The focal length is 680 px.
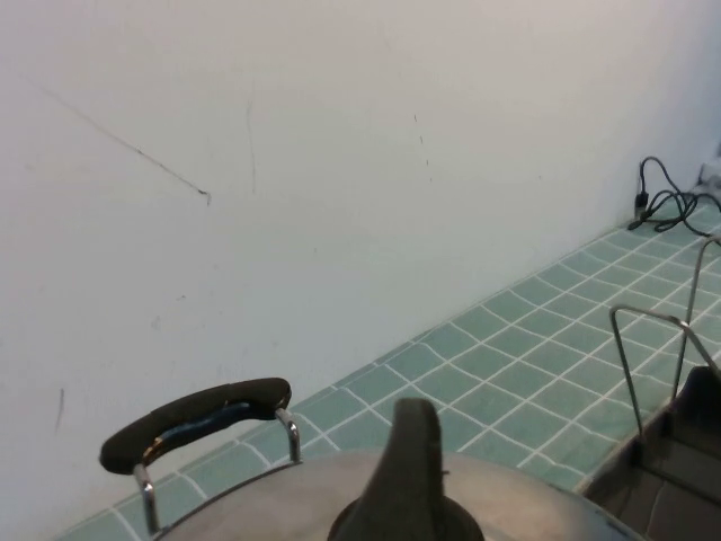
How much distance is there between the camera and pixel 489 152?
64.0 centimetres

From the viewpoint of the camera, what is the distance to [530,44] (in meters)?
0.632

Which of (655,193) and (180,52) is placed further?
(655,193)

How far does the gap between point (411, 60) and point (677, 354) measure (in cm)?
37.9

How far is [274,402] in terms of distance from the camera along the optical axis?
0.969 feet

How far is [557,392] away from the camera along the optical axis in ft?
1.967

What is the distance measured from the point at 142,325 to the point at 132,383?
4.1 centimetres

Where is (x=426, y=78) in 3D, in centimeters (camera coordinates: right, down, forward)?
(5.6, -16.2, 54.9)

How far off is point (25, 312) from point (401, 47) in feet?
1.056

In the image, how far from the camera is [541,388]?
606 mm

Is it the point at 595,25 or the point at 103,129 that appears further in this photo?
the point at 595,25

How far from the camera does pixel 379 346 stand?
2.018 feet

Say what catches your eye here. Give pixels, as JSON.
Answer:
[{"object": "cable", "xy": [665, 205]}]

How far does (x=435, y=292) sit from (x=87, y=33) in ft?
1.269

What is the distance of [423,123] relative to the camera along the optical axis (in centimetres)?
56.3

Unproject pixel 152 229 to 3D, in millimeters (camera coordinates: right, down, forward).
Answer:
(-127, -31, 426)

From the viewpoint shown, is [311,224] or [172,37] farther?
[311,224]

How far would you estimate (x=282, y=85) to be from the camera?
17.94 inches
